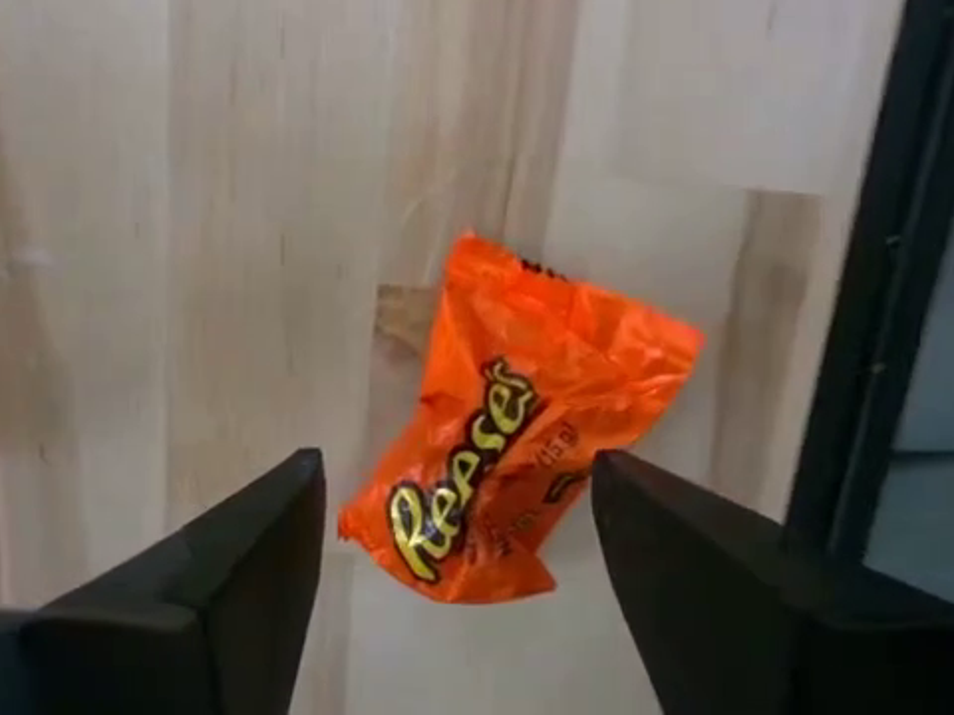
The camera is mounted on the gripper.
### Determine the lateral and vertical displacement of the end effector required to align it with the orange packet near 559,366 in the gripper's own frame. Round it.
Right 2 cm; up 1 cm

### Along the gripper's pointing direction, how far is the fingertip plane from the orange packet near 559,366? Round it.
2 cm

